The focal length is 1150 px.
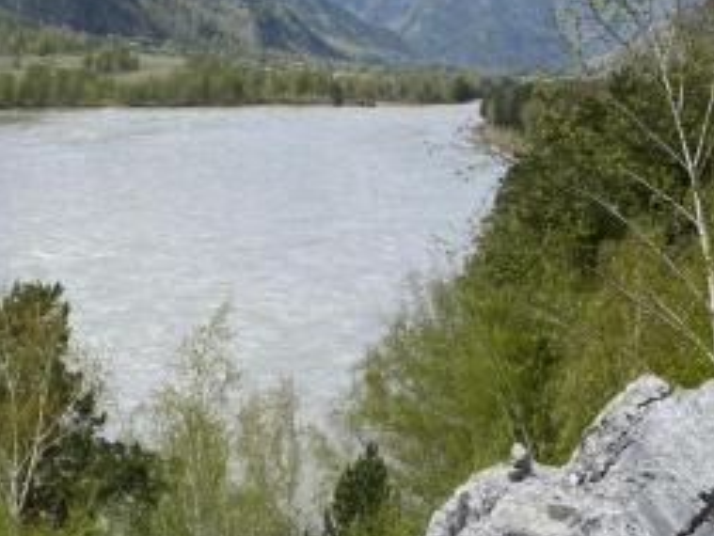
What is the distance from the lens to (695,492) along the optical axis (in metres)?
14.4

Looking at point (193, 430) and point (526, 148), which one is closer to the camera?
point (193, 430)

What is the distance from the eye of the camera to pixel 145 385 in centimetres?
5349

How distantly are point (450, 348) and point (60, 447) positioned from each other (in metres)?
14.6

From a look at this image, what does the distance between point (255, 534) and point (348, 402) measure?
41.6ft

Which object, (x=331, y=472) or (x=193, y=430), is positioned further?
(x=331, y=472)

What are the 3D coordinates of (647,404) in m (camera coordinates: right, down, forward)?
(4.04, 1.91, 17.02)

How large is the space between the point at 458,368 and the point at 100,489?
1219cm

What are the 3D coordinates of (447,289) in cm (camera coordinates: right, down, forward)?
(384, 89, 5132)

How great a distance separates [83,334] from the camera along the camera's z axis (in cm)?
6217

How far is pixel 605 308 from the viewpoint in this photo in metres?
37.4

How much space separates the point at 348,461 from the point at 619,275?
13781 mm

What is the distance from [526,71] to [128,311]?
4727cm

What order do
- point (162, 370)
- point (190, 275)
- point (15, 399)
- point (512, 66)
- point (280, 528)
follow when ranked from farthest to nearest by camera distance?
point (190, 275) > point (162, 370) > point (280, 528) > point (15, 399) > point (512, 66)

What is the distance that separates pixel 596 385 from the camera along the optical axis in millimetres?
31269

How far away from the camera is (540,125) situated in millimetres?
50066

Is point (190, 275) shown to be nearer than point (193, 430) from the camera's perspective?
No

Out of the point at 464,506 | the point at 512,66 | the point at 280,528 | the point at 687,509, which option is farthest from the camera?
the point at 280,528

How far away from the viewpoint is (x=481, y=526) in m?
15.9

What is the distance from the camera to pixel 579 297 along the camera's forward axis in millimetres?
41499

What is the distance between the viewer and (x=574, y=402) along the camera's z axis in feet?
104

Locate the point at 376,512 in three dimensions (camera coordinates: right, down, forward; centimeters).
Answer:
(46, 676, 3273)

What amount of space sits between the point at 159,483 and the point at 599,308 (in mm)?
14656
